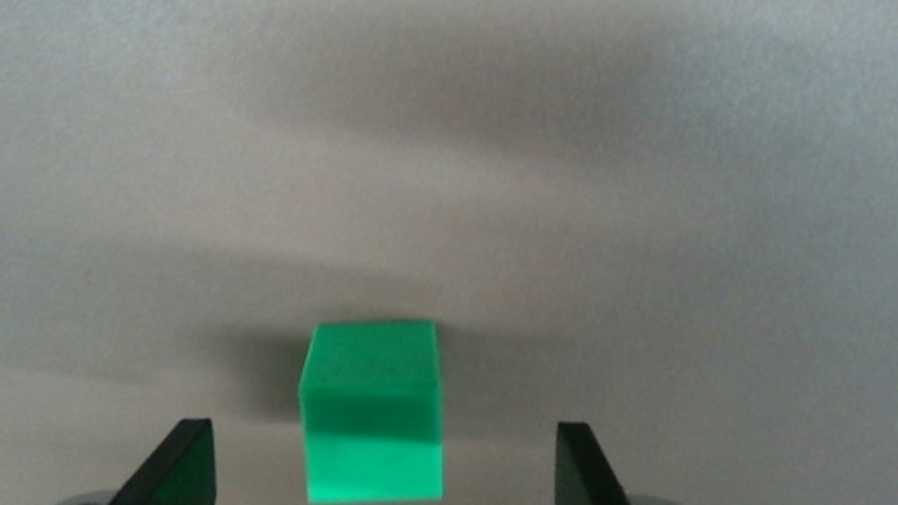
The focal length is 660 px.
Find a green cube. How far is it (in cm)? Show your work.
Location: (371, 414)
Opposite edges: (300, 413), (442, 409)
Span in pixels = sqrt((442 - 300)^2 + (413 - 409)^2) = 142 px
True span ≈ 3.1 cm
Distance = focal length * true span / span in pixels = 660 * 3.1 / 142 = 14.4 cm
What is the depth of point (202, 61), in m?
0.143
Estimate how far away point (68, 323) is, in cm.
16.1
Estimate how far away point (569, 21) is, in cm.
14.2
